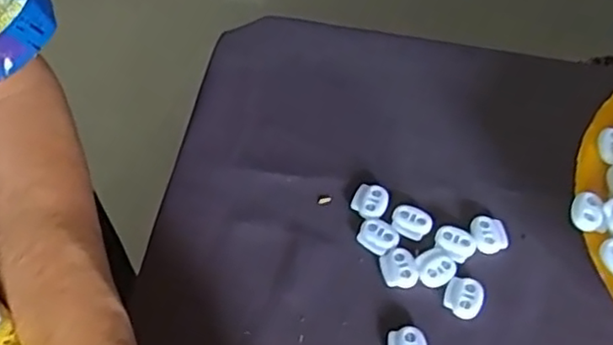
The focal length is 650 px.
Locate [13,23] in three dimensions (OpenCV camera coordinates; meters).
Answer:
(-0.120, -0.061, 0.265)

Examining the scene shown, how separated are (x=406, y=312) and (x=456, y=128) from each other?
132mm

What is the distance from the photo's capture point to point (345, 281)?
35.0cm

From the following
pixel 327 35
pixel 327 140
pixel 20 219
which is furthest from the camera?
pixel 327 35

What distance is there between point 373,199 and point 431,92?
93 mm

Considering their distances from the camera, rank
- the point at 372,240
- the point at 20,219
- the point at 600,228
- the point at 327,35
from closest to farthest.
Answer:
the point at 20,219
the point at 600,228
the point at 372,240
the point at 327,35

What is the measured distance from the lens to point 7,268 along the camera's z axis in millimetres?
268

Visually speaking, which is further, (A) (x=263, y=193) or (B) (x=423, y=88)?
(B) (x=423, y=88)

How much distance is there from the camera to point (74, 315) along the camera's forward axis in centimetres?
25.0

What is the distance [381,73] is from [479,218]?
0.12m

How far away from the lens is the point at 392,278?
348 mm

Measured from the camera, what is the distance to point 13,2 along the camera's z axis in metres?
0.26

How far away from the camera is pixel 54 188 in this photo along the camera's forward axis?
280 mm

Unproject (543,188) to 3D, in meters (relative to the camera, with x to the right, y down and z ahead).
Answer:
(0.140, 0.009, 0.384)

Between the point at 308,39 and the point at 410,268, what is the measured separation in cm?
18.3

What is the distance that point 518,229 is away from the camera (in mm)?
370

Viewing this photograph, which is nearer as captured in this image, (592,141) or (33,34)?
(33,34)

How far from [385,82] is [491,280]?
0.15 m

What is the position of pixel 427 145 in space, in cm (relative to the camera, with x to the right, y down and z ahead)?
(7.6, -1.7, 40.8)

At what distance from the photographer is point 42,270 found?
260mm

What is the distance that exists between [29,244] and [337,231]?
0.17 m

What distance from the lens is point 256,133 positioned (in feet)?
1.31

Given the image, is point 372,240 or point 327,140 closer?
point 372,240
